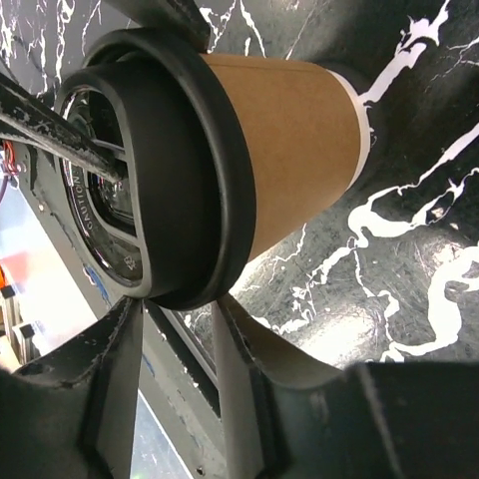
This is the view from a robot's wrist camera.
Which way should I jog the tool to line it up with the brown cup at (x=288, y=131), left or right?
right

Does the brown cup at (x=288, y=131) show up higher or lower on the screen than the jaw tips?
higher

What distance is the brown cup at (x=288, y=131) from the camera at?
0.113 metres

